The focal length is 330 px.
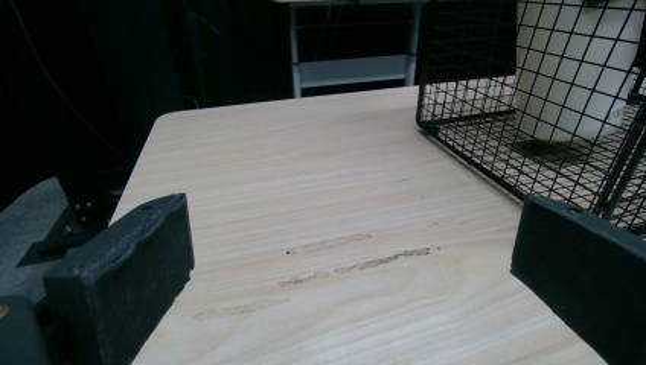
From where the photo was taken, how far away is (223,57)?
190.7cm

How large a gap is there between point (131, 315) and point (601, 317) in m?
0.090

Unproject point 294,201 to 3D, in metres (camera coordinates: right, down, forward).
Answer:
(-0.023, 0.015, 0.271)

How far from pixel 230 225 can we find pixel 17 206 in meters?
1.574

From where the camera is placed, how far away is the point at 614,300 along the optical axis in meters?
0.062

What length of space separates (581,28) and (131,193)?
1.326 ft

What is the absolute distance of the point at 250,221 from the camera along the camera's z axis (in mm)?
251

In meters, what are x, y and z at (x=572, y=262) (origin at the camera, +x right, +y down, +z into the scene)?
(0.053, 0.017, 0.070)

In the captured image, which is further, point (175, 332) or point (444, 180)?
point (444, 180)

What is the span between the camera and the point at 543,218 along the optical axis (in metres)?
0.078

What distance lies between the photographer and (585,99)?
287 mm

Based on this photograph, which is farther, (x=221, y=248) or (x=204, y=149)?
(x=204, y=149)

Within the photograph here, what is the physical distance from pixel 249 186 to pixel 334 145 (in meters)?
0.110

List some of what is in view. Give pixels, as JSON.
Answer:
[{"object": "tumbler", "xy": [572, 69]}, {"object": "basket", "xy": [463, 69]}]

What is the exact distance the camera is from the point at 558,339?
157mm

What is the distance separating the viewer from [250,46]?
195.1cm

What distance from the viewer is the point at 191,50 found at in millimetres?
1483

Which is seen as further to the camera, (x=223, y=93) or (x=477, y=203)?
(x=223, y=93)
